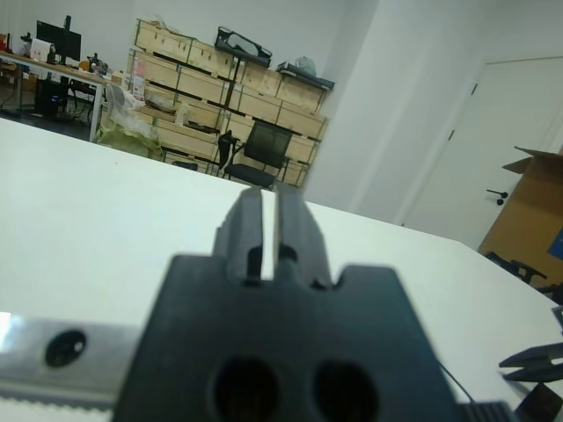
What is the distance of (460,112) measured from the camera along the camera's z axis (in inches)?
116.06

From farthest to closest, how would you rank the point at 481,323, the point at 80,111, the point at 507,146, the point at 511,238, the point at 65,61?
the point at 80,111 > the point at 65,61 > the point at 507,146 > the point at 511,238 > the point at 481,323

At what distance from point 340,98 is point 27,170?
10.295 ft

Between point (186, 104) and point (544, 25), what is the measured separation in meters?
3.748

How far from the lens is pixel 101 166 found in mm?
501

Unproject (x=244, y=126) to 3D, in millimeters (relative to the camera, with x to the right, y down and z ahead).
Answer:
(-323, -1146, 3435)

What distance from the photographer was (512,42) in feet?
8.075

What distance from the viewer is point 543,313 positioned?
521mm

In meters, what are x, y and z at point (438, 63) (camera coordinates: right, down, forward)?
(1.910, -1.675, 2.881)

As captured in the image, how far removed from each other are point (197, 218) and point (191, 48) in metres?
3.477

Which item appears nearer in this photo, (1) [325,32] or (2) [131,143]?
(2) [131,143]

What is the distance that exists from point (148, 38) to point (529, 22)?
4.022 meters

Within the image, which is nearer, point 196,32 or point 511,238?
point 511,238

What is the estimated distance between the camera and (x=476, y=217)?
2416 millimetres

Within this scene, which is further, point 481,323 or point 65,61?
point 65,61

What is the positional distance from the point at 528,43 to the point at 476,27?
26.41 inches

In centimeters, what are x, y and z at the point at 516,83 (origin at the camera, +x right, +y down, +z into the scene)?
(232.4, -120.5, 234.2)

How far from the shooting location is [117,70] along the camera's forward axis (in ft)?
11.055

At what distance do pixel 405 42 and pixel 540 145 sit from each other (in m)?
1.689

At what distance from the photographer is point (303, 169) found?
11.762 ft

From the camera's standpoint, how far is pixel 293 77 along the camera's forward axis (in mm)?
3346

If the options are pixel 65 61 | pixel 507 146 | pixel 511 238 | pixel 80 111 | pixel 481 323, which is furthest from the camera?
pixel 80 111

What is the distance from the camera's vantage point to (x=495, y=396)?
0.265 meters
